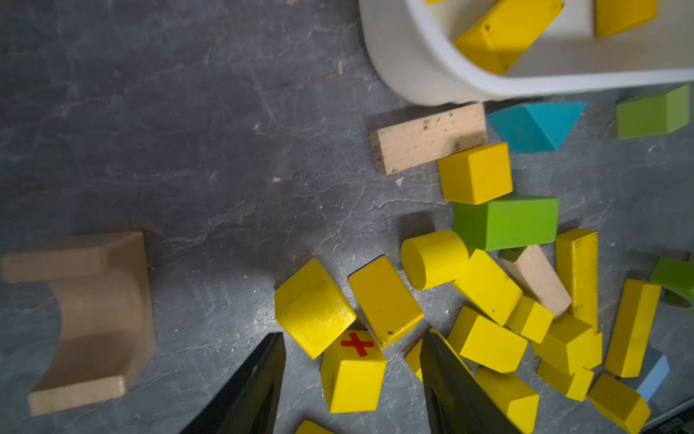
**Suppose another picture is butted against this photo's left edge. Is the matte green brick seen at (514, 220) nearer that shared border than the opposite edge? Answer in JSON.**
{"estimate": "no"}

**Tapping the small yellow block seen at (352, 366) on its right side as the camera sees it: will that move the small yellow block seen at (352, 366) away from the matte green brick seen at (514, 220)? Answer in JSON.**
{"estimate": "yes"}

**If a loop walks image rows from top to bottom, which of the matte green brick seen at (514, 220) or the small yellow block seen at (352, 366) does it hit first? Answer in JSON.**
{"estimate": "the matte green brick"}

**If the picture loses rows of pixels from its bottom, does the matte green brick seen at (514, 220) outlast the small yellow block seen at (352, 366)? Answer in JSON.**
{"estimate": "yes"}

